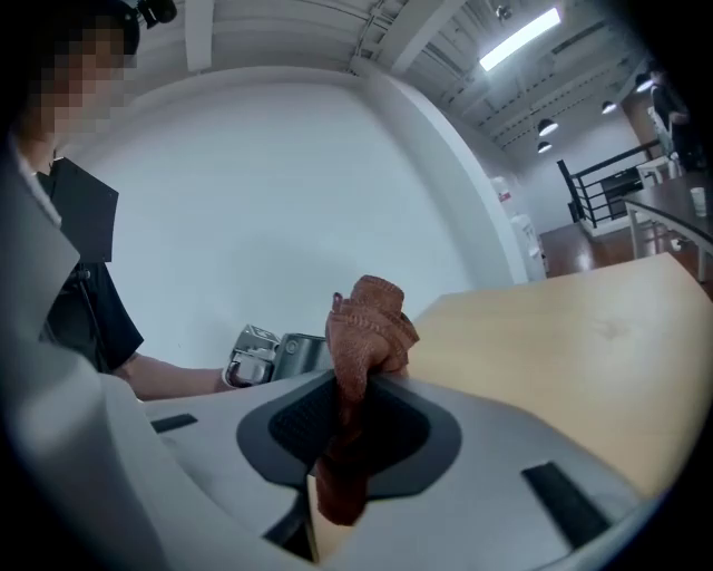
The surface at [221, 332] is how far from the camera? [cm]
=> The depth is 43.2 centimetres.
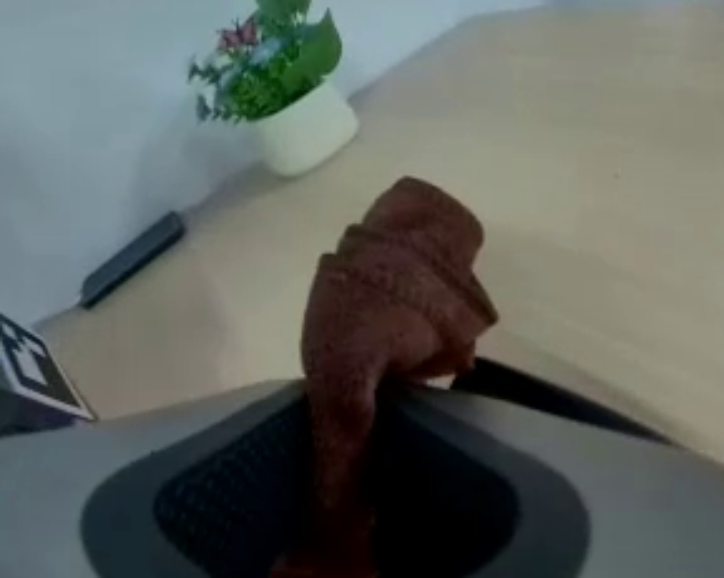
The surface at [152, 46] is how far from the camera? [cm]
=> The depth is 35.8 centimetres.
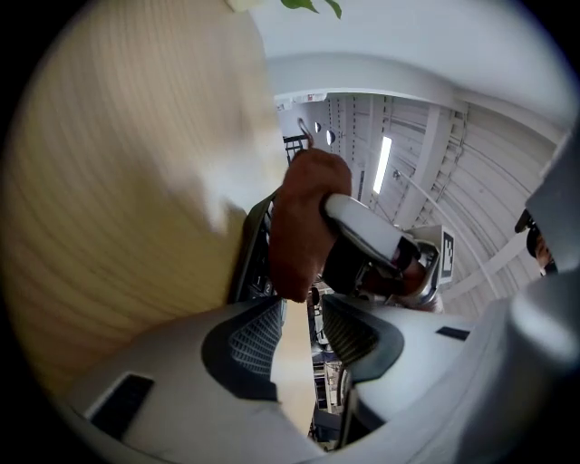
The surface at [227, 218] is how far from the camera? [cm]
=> The depth is 10.6 centimetres.
